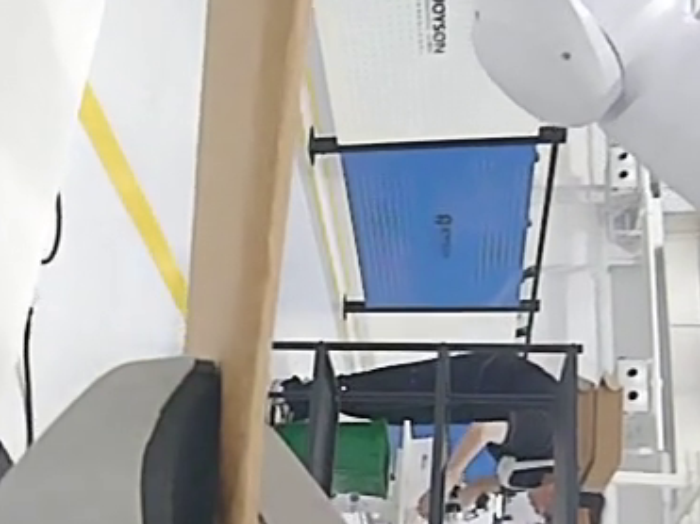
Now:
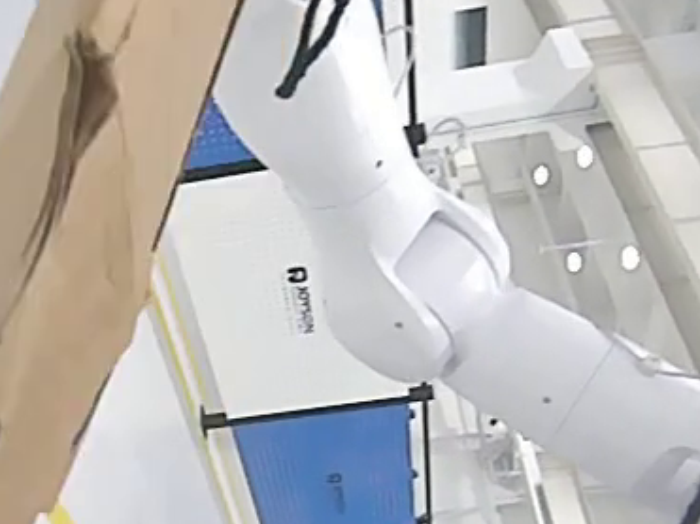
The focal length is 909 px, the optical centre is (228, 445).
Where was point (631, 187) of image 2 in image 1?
out of view
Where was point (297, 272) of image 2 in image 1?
out of view
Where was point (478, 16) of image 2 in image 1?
out of view
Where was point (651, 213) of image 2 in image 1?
out of view
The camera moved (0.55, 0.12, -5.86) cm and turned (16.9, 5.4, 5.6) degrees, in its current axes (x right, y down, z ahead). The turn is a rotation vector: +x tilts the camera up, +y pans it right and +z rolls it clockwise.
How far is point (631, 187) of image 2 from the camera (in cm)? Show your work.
Same point in image 1: out of view, so can't triangulate
Depth by eye: about 571.7 cm
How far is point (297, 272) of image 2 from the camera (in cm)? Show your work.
Same point in image 1: out of view, so can't triangulate
Depth by eye: about 370.6 cm
